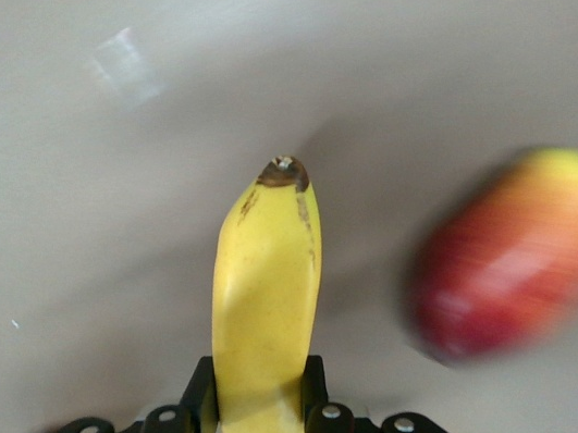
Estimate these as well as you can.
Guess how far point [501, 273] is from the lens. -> 185 millimetres
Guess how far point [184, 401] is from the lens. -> 126 millimetres
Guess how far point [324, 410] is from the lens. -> 116 millimetres
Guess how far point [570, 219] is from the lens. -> 180 millimetres
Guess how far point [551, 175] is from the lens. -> 185 millimetres
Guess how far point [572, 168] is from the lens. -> 185 millimetres
